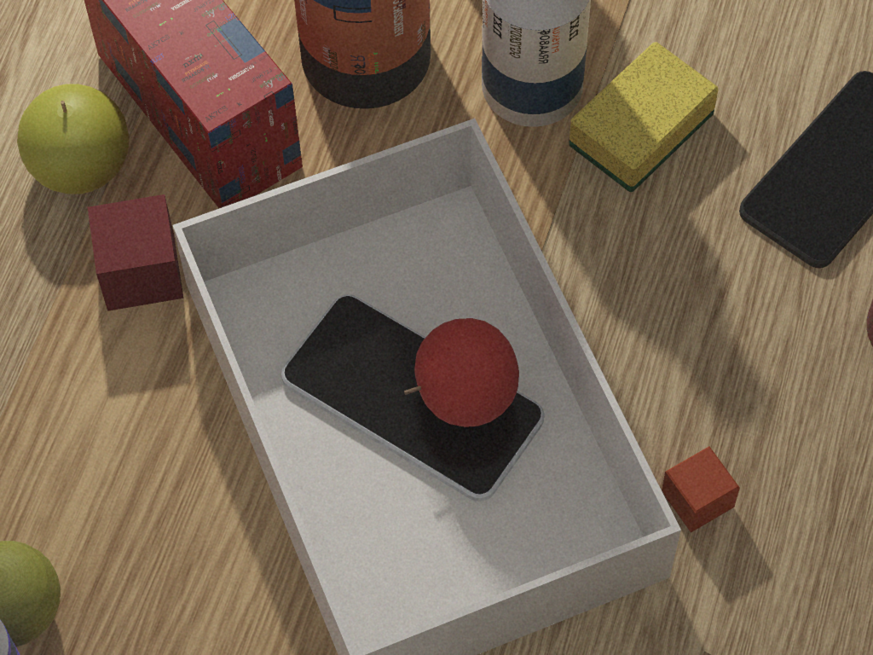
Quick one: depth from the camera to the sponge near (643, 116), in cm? 141
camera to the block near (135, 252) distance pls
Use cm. 135
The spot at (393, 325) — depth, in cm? 137
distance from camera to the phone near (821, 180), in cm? 142
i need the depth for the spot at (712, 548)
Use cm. 131
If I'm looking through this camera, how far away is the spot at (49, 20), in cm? 149
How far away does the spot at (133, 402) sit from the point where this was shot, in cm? 136
